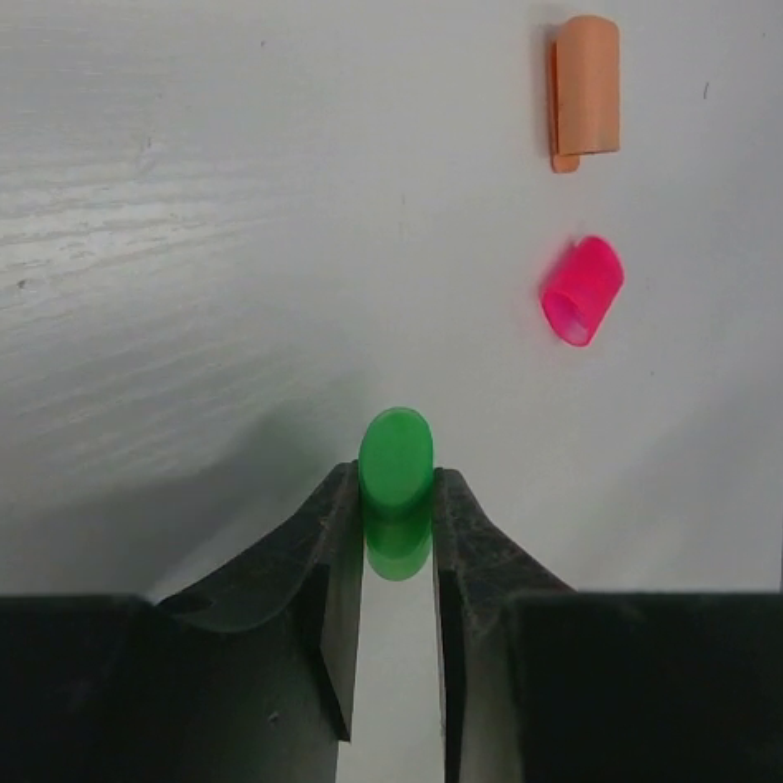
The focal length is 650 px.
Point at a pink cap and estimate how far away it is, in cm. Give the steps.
Location: (578, 293)
Edges: (556, 332), (606, 243)
Apparent size = sqrt((606 - 556)^2 + (332 - 243)^2) = 102 px
Real size: about 3.6 cm
Distance = focal length * real size / apparent size = 650 * 3.6 / 102 = 22.9 cm
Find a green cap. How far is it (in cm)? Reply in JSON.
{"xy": [395, 461], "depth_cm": 13.4}
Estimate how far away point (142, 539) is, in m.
0.139
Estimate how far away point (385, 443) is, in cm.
13.5
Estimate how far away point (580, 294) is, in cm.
22.3
